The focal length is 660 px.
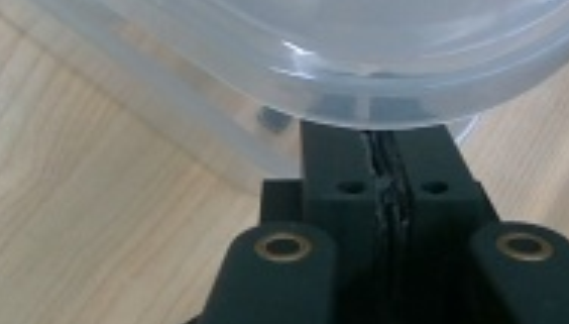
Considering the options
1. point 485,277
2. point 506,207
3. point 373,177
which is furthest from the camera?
point 506,207

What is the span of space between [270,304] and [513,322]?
2.4 centimetres

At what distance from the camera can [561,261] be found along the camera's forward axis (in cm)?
7.3

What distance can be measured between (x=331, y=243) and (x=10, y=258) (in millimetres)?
174

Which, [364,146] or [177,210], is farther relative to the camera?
[177,210]

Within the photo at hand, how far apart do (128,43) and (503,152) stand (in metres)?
0.146

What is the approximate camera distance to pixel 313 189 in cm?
9.0

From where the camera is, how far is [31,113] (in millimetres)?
229

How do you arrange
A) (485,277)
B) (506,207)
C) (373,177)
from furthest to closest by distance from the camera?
(506,207)
(373,177)
(485,277)

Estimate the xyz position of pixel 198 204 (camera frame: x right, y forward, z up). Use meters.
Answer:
(-0.030, 0.232, -0.015)

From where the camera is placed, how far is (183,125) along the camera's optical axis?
0.769 feet

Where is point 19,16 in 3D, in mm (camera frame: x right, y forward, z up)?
(-91, 230, 50)

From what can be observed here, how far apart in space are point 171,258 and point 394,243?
0.152 meters

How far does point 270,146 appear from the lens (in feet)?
0.778

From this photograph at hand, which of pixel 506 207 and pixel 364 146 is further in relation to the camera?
pixel 506 207

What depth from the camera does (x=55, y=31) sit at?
0.231 meters

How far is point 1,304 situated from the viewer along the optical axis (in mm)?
220

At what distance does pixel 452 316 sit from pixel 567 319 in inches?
0.91

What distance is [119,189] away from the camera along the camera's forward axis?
0.229m

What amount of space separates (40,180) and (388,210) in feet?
0.545

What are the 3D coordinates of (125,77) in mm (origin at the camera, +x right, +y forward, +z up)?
(-56, 234, 30)

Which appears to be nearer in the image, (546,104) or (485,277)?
(485,277)

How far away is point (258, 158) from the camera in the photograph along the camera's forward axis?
23.6 cm
